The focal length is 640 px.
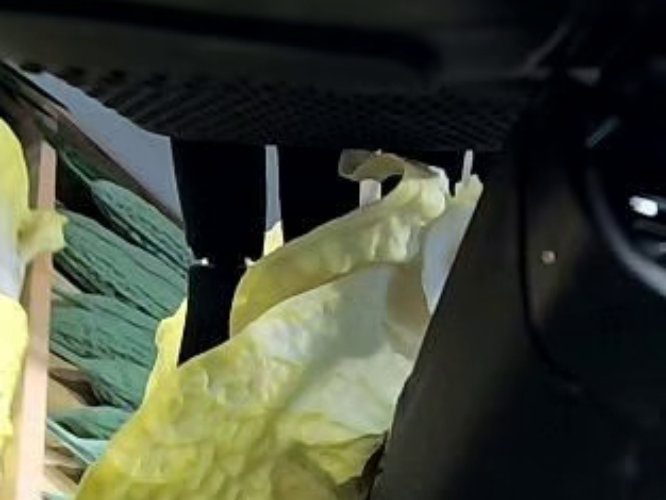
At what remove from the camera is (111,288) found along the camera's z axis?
22.98 inches

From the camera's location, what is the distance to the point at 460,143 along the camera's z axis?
8.4 centimetres

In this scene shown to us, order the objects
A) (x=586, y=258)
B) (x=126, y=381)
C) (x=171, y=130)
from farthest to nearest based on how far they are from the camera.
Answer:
(x=126, y=381)
(x=171, y=130)
(x=586, y=258)

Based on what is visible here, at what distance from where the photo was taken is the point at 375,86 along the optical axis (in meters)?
0.063

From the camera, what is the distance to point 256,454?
0.315 ft

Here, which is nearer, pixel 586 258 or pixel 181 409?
pixel 586 258

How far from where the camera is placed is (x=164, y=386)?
106mm

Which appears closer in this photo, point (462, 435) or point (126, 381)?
point (462, 435)

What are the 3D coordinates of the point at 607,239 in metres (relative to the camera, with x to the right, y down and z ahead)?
(0.022, -0.001, 0.050)

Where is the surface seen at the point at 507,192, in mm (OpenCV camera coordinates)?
(16, -5, 59)

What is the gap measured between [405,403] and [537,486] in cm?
2.0

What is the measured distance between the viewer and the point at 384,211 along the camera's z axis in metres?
0.105

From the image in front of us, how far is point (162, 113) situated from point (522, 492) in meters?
0.065

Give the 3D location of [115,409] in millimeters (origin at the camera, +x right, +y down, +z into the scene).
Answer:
(-157, 117, 475)

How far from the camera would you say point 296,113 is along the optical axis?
8.6cm

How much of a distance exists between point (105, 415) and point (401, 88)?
1.485ft

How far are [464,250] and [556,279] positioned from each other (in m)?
0.016

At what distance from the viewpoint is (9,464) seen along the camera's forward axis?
334mm

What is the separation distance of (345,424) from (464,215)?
38 millimetres

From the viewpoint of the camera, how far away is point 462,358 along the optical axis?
0.213ft

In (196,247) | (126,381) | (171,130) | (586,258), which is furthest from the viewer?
(126,381)

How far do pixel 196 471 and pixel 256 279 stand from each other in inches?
1.27

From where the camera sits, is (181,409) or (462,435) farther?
(181,409)
